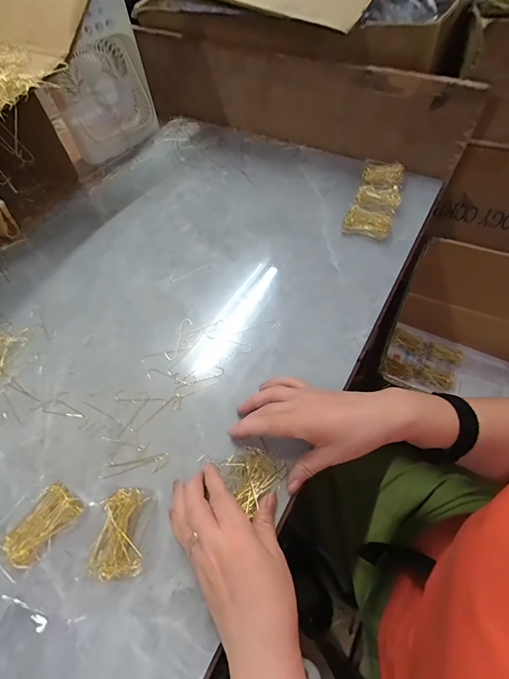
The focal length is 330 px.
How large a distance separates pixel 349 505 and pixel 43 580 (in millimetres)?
389

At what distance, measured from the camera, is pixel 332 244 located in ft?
1.72

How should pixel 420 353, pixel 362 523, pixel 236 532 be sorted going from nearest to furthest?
pixel 236 532 → pixel 362 523 → pixel 420 353

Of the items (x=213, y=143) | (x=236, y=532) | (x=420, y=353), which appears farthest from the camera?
(x=420, y=353)

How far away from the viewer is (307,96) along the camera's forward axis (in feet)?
2.03

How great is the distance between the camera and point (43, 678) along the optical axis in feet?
0.88

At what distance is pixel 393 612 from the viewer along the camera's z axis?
0.35m

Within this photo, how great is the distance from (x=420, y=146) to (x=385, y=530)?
0.66m

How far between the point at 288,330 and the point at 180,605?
0.30m

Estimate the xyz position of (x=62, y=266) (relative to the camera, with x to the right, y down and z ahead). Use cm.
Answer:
(-30.7, -11.7, 52.8)

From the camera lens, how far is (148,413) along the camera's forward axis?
1.257 ft

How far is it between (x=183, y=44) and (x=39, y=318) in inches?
25.14

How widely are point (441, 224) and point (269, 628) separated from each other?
0.77 meters

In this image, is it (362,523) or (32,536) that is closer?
(32,536)

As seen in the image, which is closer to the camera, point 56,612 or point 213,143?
point 56,612

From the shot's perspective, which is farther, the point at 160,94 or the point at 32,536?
the point at 160,94

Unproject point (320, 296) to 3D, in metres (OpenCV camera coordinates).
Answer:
(0.092, -0.061, 0.466)

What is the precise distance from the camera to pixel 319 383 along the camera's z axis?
39.6cm

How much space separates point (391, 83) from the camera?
54.9cm

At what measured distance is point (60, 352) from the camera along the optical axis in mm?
436

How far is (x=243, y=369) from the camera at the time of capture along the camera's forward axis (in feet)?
1.33

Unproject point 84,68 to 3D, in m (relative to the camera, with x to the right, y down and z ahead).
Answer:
(-0.327, -0.521, 0.629)

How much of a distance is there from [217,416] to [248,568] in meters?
0.16
